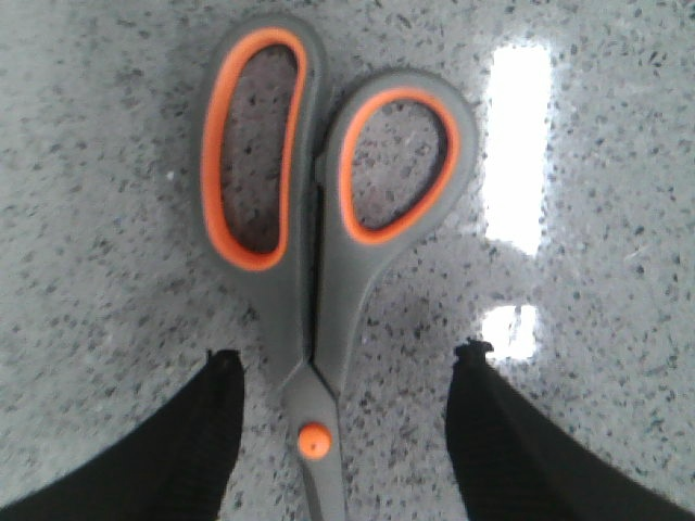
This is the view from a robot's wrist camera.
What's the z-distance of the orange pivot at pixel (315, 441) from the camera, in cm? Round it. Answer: About 16 centimeters
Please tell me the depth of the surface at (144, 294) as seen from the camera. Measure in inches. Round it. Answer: About 7 inches
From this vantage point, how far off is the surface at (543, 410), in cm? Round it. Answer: About 16 centimeters
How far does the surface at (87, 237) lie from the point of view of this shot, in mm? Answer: About 168 millimeters
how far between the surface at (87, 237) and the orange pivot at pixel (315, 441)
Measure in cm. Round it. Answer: About 9 centimeters
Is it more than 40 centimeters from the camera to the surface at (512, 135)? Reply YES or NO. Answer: NO
